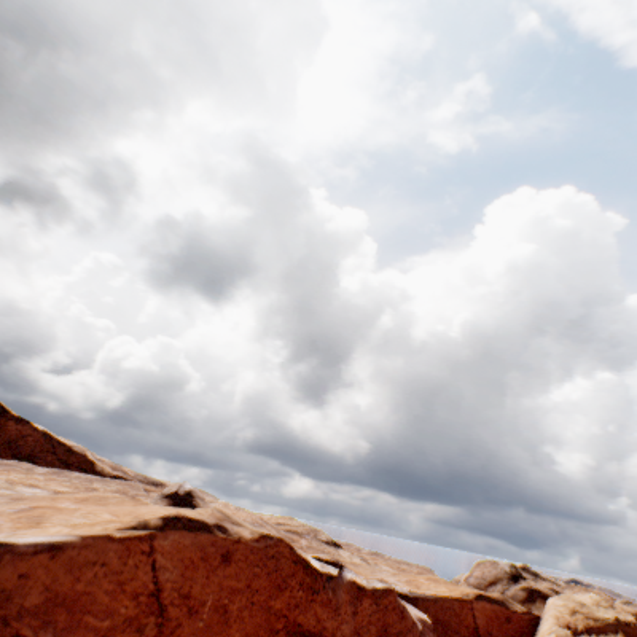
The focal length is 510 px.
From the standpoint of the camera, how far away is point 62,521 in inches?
520

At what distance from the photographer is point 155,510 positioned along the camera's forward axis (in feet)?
51.8

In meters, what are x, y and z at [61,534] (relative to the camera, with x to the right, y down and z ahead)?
(-5.99, 5.05, 11.26)

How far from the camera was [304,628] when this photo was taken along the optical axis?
16.5 metres

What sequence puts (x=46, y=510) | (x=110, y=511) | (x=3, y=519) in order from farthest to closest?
(x=110, y=511) > (x=46, y=510) > (x=3, y=519)

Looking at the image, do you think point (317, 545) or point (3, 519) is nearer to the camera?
point (3, 519)

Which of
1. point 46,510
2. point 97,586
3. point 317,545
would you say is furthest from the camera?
point 317,545

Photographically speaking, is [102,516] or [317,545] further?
[317,545]

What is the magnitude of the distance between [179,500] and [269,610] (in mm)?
17179

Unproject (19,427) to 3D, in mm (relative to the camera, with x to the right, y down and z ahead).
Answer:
(-31542, 11724, 51079)

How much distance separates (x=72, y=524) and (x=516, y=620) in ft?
118

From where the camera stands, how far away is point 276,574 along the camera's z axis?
15.6 metres

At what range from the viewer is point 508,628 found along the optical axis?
36677 mm

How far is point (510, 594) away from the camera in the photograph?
51554mm

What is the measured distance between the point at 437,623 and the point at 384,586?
1678cm

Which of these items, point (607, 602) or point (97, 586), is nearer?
point (97, 586)

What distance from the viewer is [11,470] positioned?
3611cm

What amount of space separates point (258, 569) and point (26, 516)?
22.1 ft

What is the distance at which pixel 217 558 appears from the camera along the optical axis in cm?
1389

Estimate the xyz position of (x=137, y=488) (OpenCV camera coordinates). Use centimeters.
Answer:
(-1451, 1368, 3919)

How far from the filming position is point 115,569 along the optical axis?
11573mm

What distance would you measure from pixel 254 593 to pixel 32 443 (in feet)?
153

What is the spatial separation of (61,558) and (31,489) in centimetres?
1350
